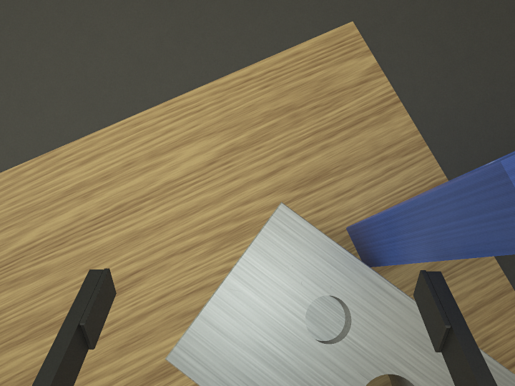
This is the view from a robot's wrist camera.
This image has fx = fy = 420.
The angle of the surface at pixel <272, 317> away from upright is 90°.
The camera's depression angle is 77°.
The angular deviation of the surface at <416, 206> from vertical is 0°.
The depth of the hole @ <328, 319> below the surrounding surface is 0.9 cm.
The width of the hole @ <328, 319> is 2.0 cm.
